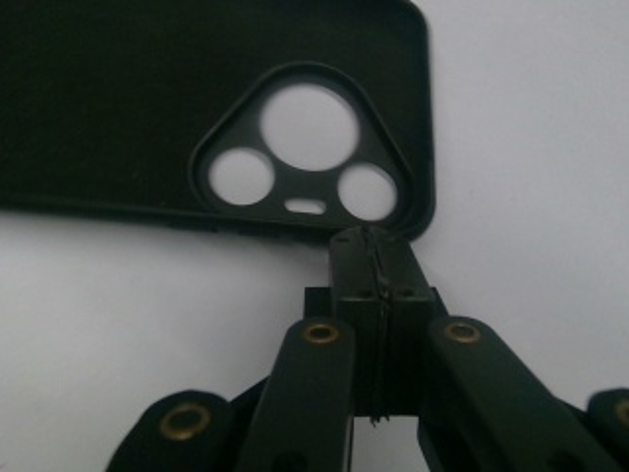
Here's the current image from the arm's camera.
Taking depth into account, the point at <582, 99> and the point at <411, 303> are 7 inches apart.
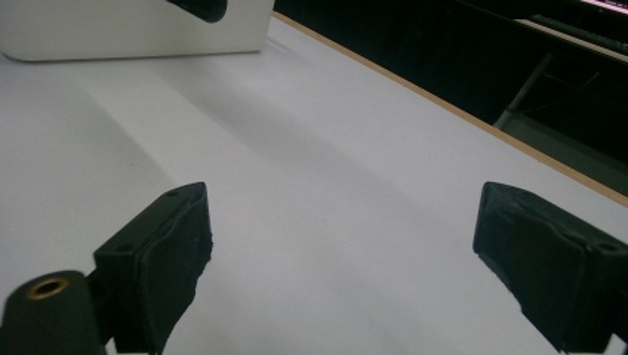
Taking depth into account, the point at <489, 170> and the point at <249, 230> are 10 inches apart.
